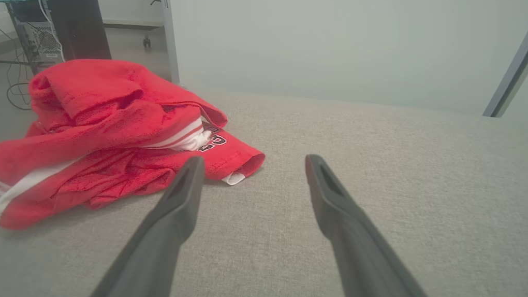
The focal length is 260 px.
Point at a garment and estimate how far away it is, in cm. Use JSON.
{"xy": [104, 138], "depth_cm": 21.6}
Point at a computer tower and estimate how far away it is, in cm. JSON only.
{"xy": [62, 25], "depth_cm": 118.3}
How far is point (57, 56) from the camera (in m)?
1.211
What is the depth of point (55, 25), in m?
1.132
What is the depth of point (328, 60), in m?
0.749
